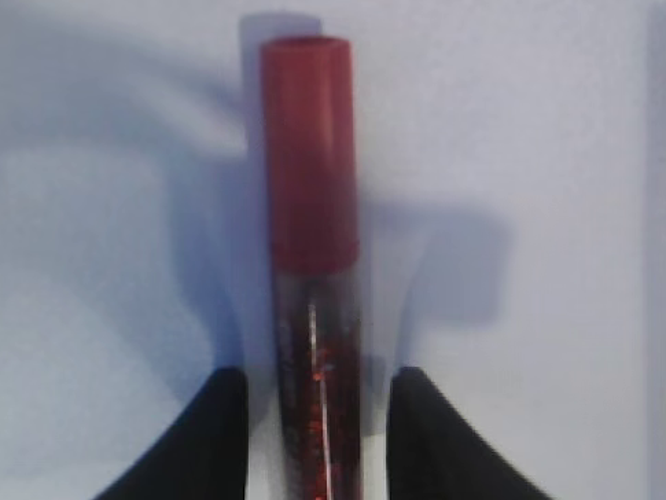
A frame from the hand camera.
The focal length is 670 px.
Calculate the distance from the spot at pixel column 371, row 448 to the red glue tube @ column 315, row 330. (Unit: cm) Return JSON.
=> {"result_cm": 3.7}
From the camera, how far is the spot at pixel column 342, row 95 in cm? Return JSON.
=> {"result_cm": 9.1}
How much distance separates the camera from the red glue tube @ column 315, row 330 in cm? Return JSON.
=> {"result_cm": 10.3}
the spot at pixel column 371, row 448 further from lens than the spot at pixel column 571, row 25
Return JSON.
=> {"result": true}
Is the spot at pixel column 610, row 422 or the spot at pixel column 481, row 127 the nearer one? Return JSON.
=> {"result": "spot at pixel column 481, row 127"}
